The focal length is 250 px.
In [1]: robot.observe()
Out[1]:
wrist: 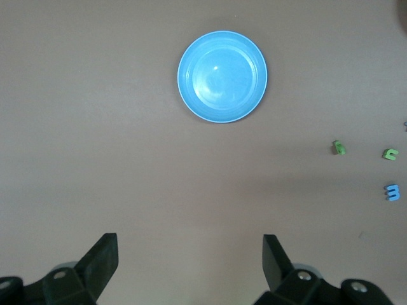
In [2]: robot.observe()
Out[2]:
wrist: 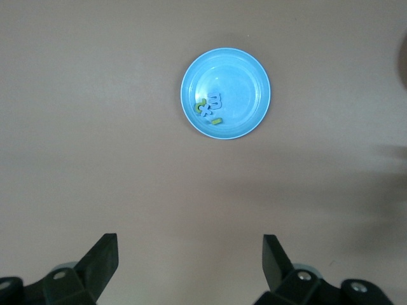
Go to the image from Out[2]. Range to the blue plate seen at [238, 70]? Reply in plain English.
From the look of it, the blue plate seen at [238, 70] is 0.557 m from the camera.
